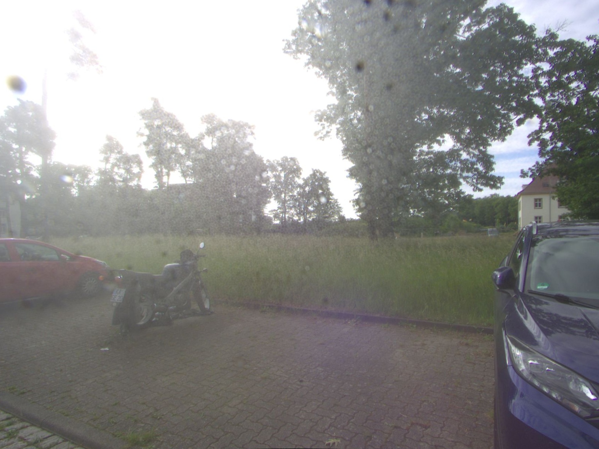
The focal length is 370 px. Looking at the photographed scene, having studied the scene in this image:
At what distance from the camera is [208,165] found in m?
57.4

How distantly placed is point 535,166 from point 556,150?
228 inches

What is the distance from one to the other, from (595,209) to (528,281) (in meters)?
45.5

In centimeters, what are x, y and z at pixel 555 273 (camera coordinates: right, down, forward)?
(232, 43, 335)

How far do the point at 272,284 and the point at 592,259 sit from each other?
17.7 ft

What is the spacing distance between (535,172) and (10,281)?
50.4 m

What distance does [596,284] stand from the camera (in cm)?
389

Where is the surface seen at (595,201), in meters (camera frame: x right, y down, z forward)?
(28.86, -2.13, 36.36)

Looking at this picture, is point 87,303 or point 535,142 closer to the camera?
point 87,303

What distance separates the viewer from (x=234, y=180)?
6273 cm

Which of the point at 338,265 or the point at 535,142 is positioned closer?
the point at 338,265

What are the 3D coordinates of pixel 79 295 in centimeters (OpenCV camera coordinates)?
(-519, 160, 856)

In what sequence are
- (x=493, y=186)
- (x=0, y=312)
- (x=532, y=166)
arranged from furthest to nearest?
(x=532, y=166) > (x=493, y=186) > (x=0, y=312)

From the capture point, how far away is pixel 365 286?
7.04 m

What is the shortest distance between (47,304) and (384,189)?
1748 centimetres

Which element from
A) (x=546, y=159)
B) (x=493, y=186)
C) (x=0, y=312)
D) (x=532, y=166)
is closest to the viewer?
(x=0, y=312)

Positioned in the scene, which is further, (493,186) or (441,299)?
(493,186)

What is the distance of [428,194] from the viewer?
91.6 feet

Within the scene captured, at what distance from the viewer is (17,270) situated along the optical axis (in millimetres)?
7413

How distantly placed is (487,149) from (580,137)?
79.4ft

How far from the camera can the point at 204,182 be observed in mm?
73591

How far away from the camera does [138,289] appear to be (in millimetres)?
5429

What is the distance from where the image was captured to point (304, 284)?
7.78 meters
